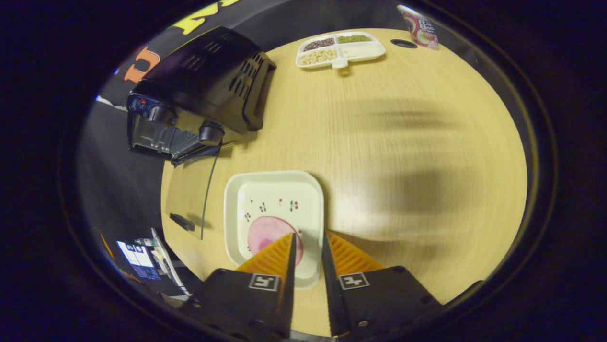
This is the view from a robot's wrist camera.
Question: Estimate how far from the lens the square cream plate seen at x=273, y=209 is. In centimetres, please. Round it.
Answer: 17 cm.

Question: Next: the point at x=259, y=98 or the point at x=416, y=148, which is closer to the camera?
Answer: The point at x=416, y=148.

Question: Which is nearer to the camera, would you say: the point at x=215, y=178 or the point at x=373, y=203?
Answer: The point at x=373, y=203.

